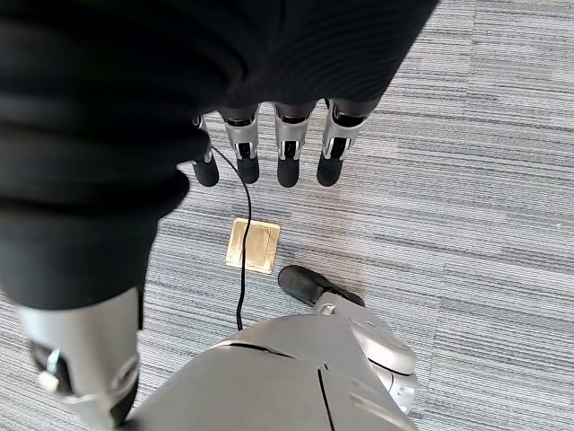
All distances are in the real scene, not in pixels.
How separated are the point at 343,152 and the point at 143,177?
0.143m

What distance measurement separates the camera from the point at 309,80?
0.099m

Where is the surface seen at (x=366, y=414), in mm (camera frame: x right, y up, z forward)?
(39, -77, 118)

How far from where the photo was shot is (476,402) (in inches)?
23.57

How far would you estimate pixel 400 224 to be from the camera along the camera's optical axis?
0.647 m

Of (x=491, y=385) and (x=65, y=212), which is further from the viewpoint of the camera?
(x=491, y=385)

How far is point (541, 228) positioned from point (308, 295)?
0.523m

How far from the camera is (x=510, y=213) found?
0.619m

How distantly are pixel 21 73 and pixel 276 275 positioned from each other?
63.1 cm

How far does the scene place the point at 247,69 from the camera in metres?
0.079

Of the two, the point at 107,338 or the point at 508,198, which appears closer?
the point at 107,338

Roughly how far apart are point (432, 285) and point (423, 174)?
250 millimetres

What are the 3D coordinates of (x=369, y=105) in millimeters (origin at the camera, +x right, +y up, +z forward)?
(44, 55, 127)

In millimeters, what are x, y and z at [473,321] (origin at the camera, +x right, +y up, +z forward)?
(432, -200, 611)

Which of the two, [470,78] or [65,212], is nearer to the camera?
[65,212]

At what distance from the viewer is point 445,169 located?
647 mm

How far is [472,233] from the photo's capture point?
2.052 feet

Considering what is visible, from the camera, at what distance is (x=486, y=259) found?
0.617 m

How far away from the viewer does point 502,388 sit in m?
0.593

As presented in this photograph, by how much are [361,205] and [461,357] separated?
0.390 m

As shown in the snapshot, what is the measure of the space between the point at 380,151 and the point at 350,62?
636 mm
